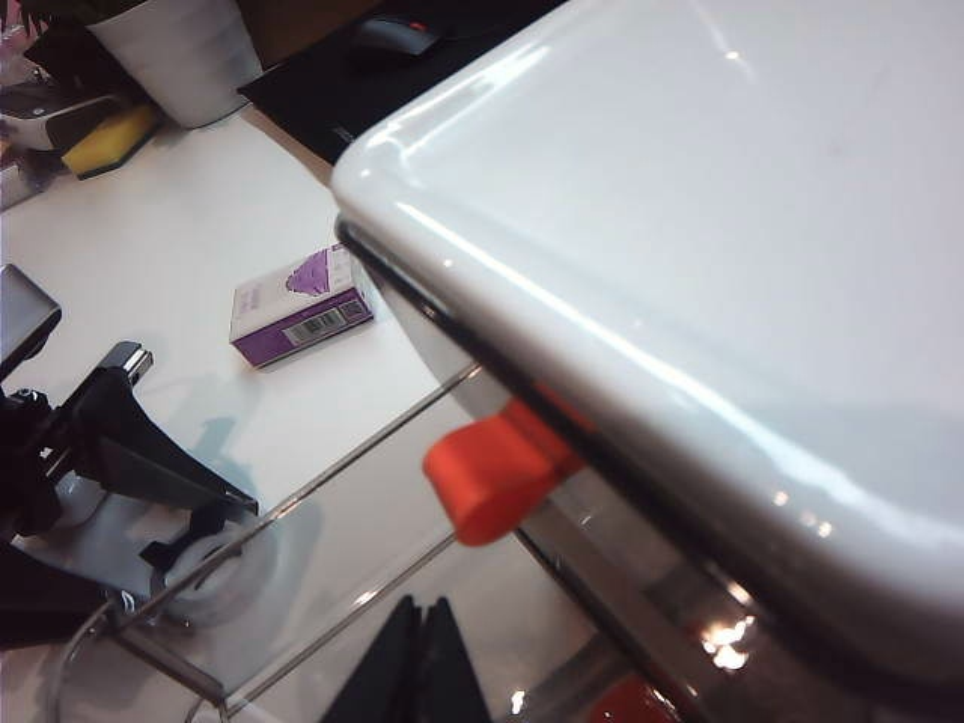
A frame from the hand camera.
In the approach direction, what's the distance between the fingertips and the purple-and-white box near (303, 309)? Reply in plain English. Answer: Along where the gripper points, the separation between its tips and the purple-and-white box is 0.262 m.
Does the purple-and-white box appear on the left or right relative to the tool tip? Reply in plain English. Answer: In this image, the purple-and-white box sits on the gripper's left.
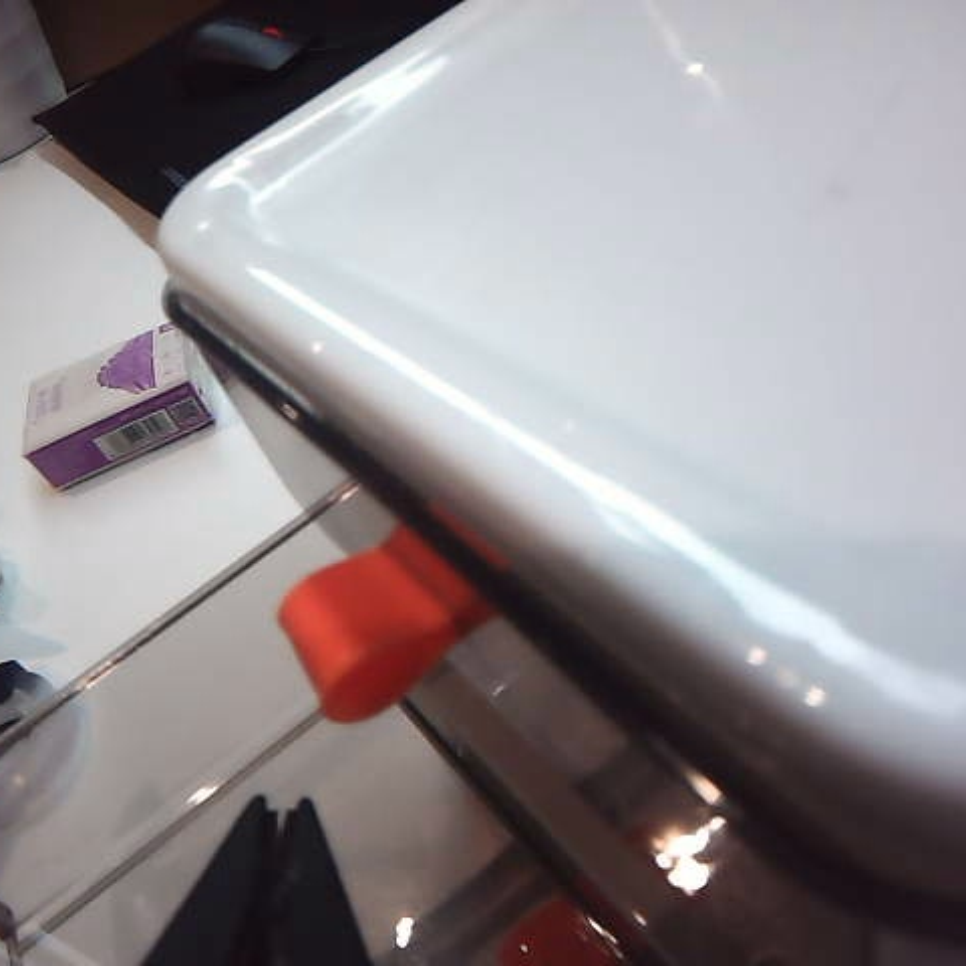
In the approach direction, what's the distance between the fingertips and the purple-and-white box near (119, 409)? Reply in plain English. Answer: Along where the gripper points, the separation between its tips and the purple-and-white box is 0.263 m.
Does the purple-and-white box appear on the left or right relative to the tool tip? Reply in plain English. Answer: In this image, the purple-and-white box sits on the gripper's left.
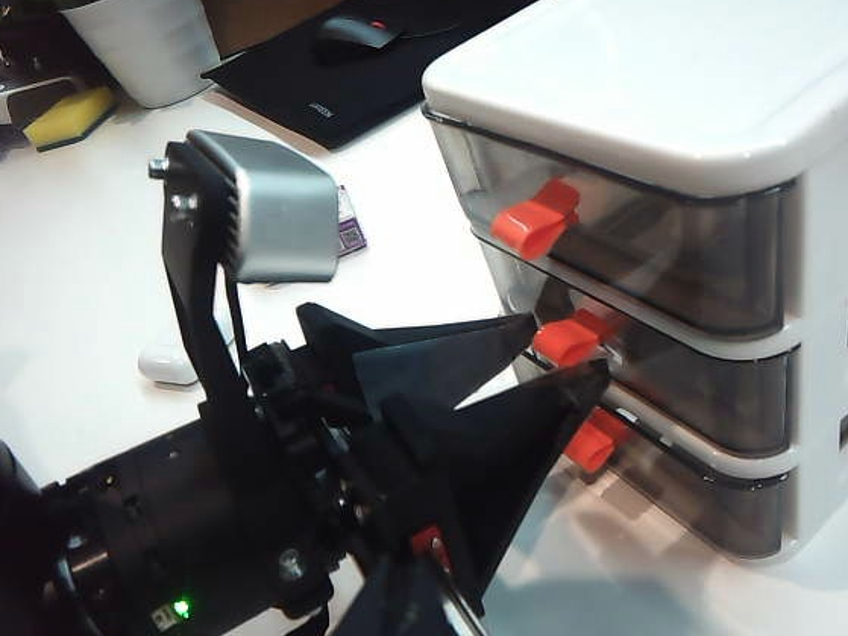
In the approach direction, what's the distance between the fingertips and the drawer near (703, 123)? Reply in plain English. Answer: Along where the gripper points, the separation between its tips and the drawer near (703, 123) is 0.093 m.
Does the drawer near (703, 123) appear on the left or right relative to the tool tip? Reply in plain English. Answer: In this image, the drawer near (703, 123) sits on the gripper's right.
